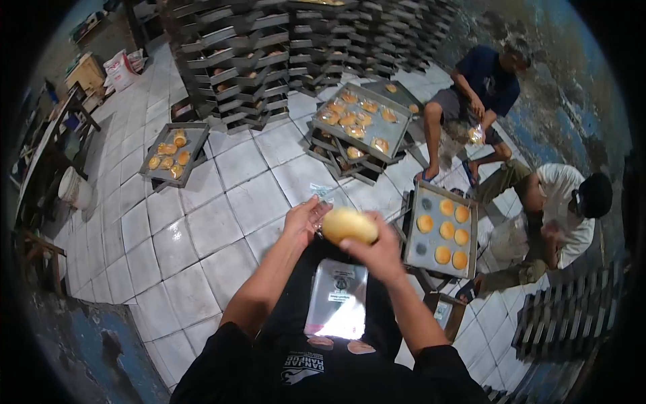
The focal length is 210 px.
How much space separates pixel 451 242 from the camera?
0.939 m

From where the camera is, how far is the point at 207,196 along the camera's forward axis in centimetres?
109.2

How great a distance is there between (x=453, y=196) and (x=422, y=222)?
32.5 cm

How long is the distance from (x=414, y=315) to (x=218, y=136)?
1448 mm

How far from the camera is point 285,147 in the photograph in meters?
1.264

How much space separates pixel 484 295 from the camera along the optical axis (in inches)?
35.76

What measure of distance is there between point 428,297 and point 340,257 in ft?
2.593

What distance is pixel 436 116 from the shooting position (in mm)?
961

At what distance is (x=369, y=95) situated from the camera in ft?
3.989

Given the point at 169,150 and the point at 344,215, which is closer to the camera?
the point at 344,215

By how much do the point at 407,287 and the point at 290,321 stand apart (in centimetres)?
26.3

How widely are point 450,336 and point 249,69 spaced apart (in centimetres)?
174.3

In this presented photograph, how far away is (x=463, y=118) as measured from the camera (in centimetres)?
101.5

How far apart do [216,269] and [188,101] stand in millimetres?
1347

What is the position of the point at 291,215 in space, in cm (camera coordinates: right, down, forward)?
(-7.1, 2.8, 47.1)

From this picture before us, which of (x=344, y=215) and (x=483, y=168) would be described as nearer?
(x=344, y=215)

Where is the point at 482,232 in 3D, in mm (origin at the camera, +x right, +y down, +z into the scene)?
(1148, 212, 1136)

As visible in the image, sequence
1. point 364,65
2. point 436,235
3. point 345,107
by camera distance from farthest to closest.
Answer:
point 364,65 > point 345,107 > point 436,235

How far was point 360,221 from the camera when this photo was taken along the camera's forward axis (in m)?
0.319

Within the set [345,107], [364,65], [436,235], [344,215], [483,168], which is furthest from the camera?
[364,65]

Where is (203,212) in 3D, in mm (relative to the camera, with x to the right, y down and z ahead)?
(-693, 52, 1067)

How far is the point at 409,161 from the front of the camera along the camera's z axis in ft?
4.258

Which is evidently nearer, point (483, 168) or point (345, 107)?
point (345, 107)
